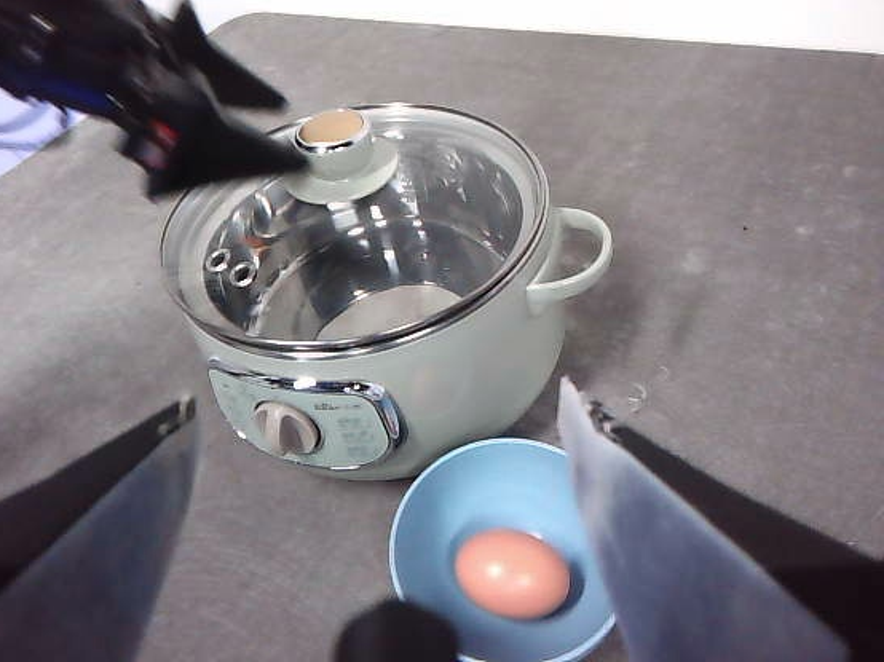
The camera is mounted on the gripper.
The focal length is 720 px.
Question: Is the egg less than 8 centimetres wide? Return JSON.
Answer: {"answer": true}

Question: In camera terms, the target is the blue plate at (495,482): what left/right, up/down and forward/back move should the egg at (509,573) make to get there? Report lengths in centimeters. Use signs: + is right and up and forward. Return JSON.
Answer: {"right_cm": -0.1, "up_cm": 3.4, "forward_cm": 4.1}

